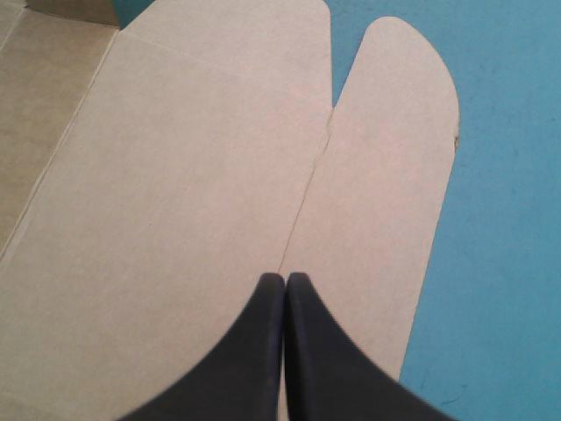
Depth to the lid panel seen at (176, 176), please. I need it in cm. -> roughly 33.2cm
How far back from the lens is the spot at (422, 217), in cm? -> roughly 32.4cm
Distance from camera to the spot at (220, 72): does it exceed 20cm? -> yes
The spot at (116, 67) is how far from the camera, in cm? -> roughly 35.7cm
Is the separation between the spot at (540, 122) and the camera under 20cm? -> no
